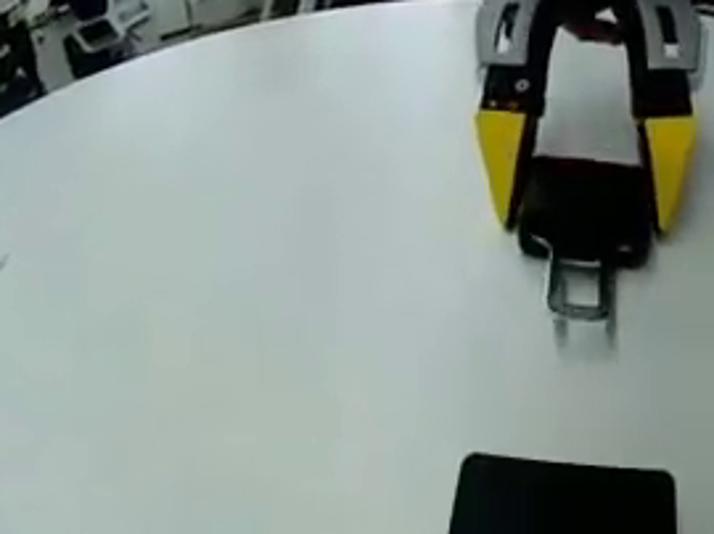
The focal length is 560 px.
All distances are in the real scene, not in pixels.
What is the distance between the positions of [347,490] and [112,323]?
15.0 centimetres

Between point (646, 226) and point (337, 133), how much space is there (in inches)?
7.77

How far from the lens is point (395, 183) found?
10.84 inches

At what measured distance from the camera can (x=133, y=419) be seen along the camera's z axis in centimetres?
19.6

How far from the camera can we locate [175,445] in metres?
0.181

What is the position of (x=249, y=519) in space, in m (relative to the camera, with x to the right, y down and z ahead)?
(-0.035, 0.071, 0.153)

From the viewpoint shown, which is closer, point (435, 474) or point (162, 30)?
point (435, 474)

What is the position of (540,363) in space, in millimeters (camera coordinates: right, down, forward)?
(60, 31, 173)

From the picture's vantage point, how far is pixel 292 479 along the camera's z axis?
16.0cm

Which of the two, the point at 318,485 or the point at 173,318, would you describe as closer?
the point at 318,485

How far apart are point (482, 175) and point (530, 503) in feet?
0.623

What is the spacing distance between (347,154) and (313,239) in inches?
3.04

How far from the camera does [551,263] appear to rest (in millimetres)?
197

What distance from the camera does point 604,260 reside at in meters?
0.193

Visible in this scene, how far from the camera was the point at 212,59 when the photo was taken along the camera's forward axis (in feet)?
1.861

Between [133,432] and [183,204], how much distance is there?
0.500 feet

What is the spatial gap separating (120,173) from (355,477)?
1.023ft

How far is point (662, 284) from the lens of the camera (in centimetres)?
19.0

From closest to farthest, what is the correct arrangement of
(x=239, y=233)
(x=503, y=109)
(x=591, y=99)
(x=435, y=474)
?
(x=435, y=474), (x=503, y=109), (x=239, y=233), (x=591, y=99)

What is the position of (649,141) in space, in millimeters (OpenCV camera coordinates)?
(111, -55, 199)

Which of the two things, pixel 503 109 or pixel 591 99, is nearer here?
pixel 503 109

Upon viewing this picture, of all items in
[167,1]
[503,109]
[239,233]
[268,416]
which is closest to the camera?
[268,416]

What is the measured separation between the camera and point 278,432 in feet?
0.574
